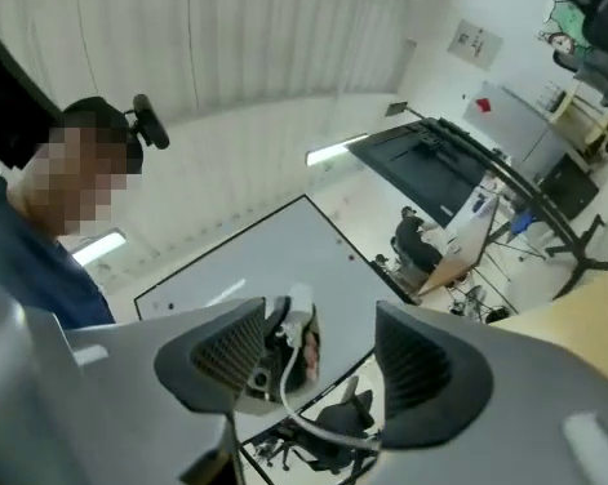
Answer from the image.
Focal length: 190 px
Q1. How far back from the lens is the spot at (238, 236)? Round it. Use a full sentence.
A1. The estimated depth of the spot at (238, 236) from the camera is 108 cm.

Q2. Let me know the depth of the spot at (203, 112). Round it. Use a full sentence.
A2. The camera sees the spot at (203, 112) at a depth of 136 cm.

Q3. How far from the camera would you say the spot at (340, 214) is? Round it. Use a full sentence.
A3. From where the picture was taken, the spot at (340, 214) is about 523 cm away.

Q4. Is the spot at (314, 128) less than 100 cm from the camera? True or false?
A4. False.

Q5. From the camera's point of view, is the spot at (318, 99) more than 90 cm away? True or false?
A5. True.

